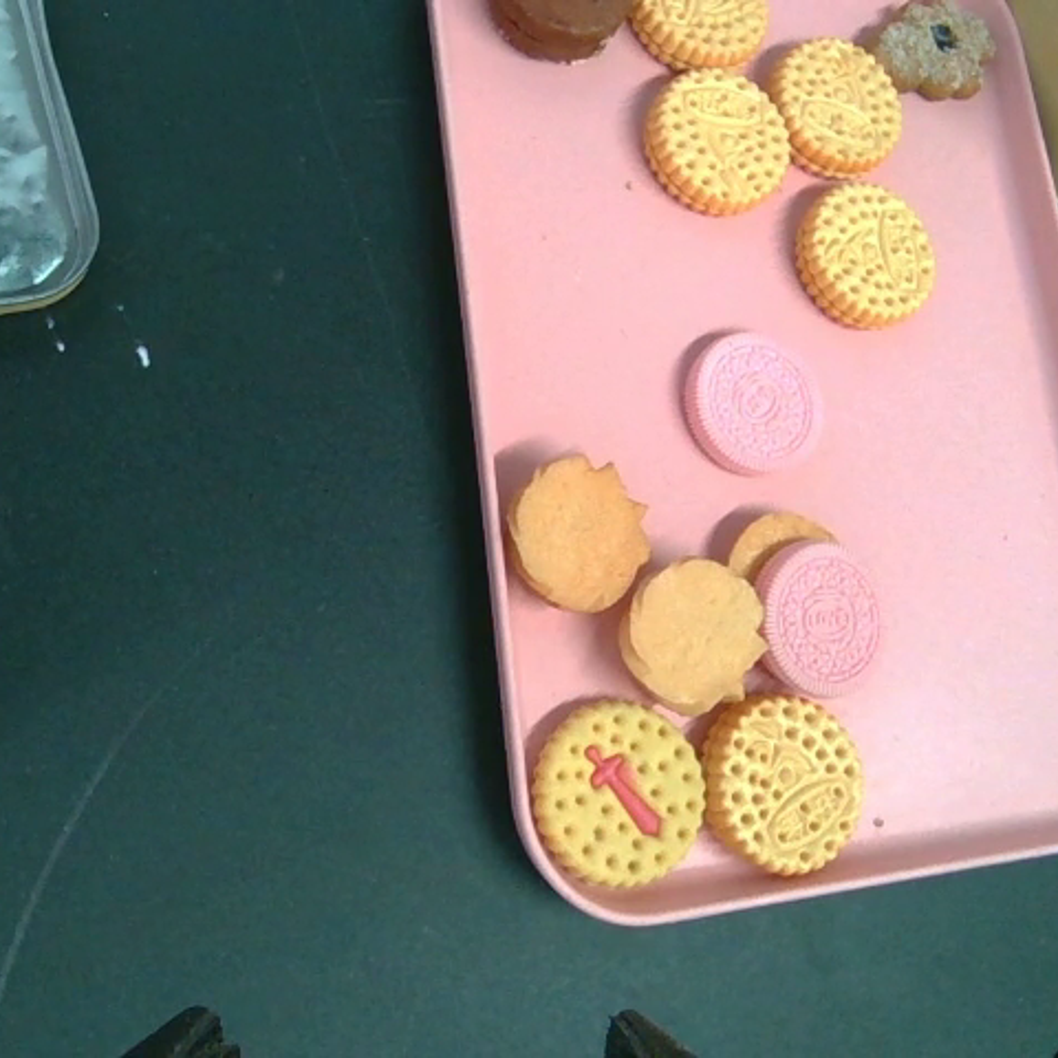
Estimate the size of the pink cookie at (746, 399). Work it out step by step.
True size ≈ 4.2 cm
Endpoints: (710, 348), (792, 463)
Size in the image = √((792 - 710)² + (463 - 348)²) = 141 px
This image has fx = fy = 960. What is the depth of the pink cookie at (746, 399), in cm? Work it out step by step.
Distance = focal length · true size / size in the image = 960 · 4.2 / 141 = 28.6 cm
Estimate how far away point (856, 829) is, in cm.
27.4
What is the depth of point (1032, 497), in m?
0.313
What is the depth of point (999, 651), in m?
0.298
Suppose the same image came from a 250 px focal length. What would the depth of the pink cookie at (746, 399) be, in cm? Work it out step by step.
Distance = focal length · true size / size in the image = 250 · 4.2 / 141 = 7.4 cm
